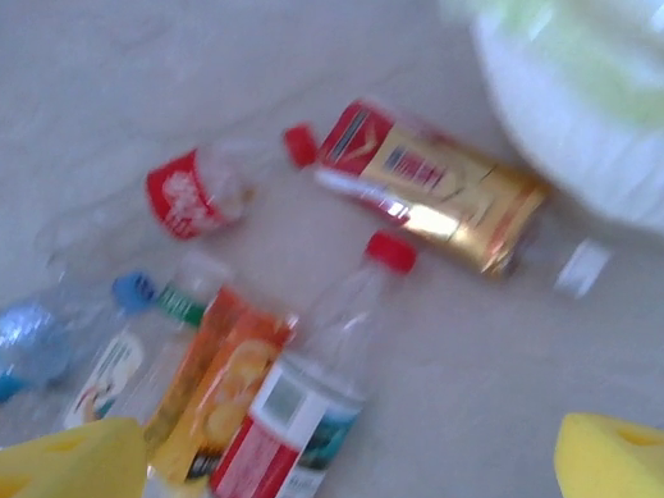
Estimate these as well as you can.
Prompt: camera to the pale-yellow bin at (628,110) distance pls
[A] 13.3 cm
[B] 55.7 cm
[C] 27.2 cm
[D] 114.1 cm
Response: [A] 13.3 cm

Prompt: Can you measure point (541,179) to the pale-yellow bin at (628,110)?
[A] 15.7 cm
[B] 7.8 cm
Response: [A] 15.7 cm

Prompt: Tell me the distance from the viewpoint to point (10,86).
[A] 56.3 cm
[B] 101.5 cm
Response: [A] 56.3 cm

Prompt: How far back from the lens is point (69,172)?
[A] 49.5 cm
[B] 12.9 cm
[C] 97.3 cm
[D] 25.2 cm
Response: [A] 49.5 cm

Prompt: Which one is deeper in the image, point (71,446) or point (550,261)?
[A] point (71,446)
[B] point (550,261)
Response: [B] point (550,261)

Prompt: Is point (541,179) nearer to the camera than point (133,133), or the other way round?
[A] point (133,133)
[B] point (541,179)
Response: [B] point (541,179)

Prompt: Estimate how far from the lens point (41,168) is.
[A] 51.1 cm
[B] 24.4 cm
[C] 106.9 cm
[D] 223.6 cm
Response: [A] 51.1 cm

